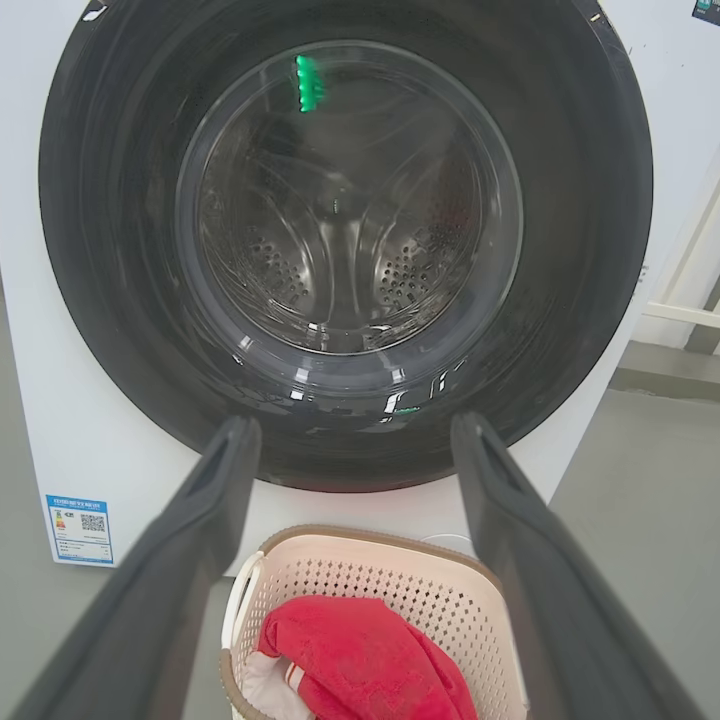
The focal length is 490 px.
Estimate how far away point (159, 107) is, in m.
0.359
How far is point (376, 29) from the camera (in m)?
0.342
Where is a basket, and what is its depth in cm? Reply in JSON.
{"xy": [316, 561], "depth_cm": 55.2}
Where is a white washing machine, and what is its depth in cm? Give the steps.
Location: (334, 193)
Edges: (4, 282), (644, 282)
Size in pixels = 644 − 4 = 640 px
Actual size ≈ 55.6 cm
Depth = focal length × actual size / size in pixels = 490 × 55.6 / 640 = 42.6 cm
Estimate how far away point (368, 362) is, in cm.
50.8
